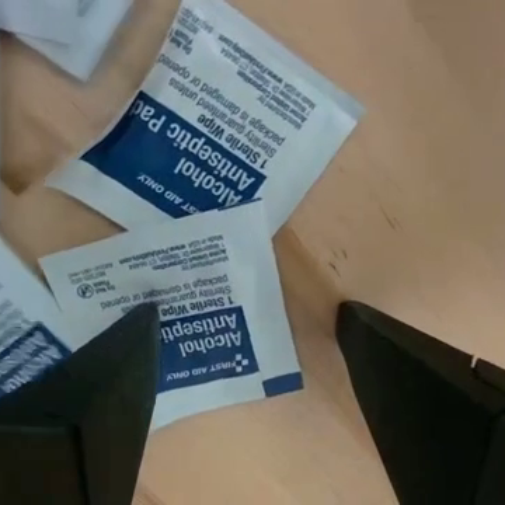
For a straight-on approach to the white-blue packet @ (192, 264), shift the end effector 2 cm left and 2 cm up.
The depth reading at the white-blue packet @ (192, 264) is 9 cm.
